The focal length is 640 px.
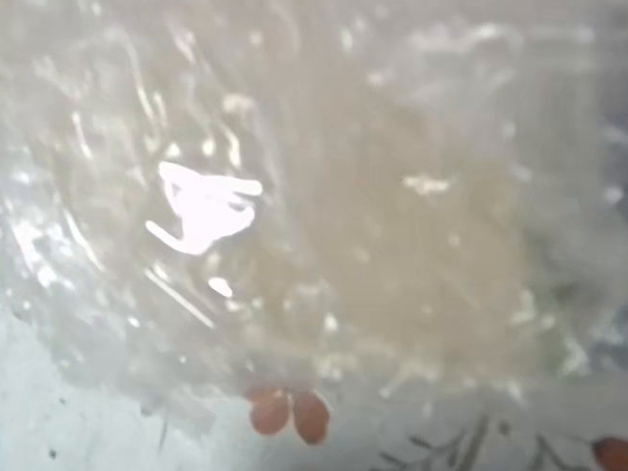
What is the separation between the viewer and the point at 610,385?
9.8cm

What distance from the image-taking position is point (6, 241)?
0.406 feet

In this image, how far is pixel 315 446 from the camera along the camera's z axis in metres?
0.110

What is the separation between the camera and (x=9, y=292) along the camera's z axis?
0.411ft

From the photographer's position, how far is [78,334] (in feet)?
0.393
